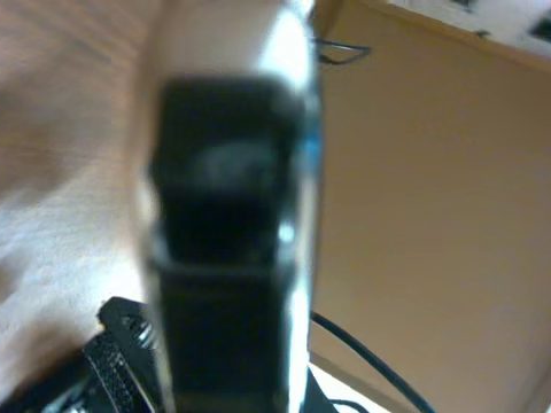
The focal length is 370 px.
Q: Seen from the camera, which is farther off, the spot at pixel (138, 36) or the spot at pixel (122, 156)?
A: spot at pixel (122, 156)
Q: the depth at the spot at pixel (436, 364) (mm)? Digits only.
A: 862
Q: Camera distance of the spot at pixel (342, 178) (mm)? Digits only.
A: 896
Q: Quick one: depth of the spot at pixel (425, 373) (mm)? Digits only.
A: 868
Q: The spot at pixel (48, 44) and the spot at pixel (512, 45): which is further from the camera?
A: spot at pixel (512, 45)
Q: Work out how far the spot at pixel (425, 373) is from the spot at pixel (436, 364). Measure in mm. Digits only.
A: 34
